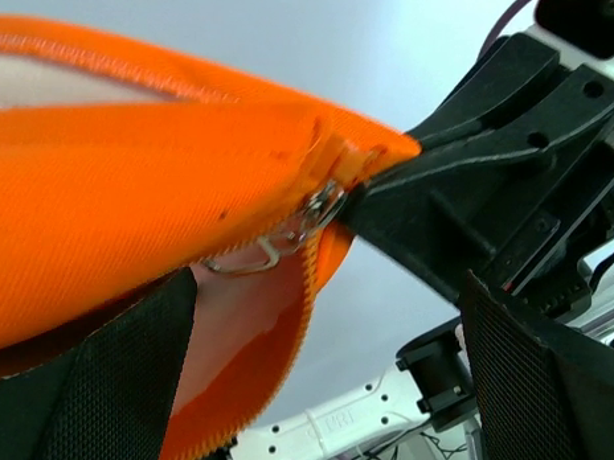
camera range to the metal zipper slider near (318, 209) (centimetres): 13.2
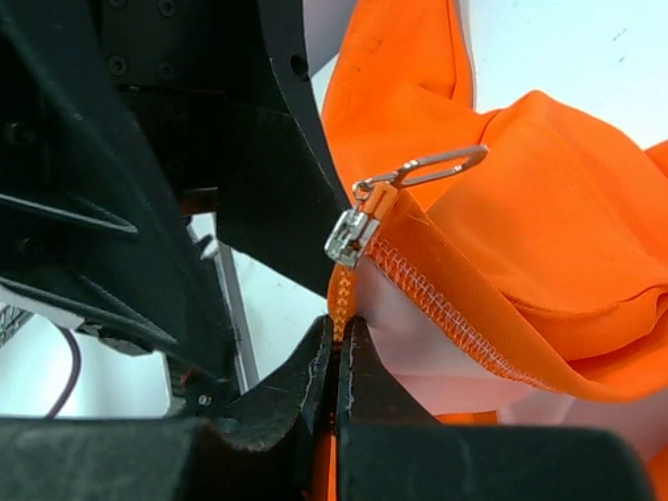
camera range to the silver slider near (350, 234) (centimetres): 13.0
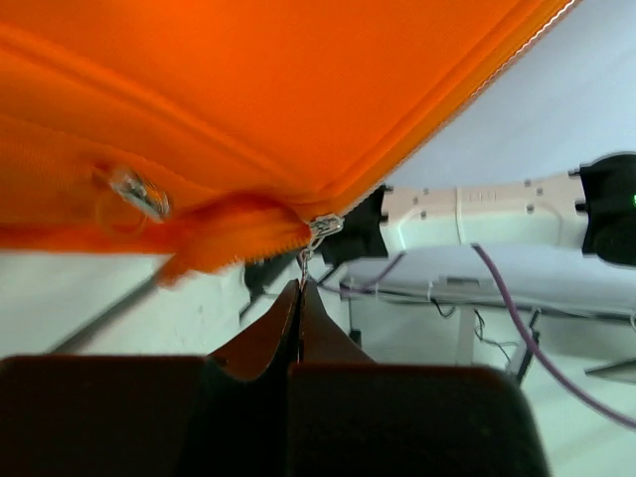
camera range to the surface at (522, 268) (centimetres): 79.7
